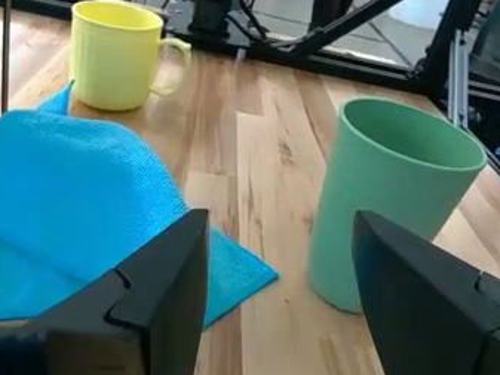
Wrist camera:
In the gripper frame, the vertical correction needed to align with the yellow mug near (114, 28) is 0.4 inches up.
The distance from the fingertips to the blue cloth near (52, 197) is 8.8 inches.
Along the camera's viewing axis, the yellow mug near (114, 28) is 17.0 inches out.
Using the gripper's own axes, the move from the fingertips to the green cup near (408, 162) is 2.8 inches to the right, 1.3 inches down and 5.0 inches forward.
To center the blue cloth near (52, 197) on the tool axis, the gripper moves 5.0 inches to the left and 2.8 inches down.
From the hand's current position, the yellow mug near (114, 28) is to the left.
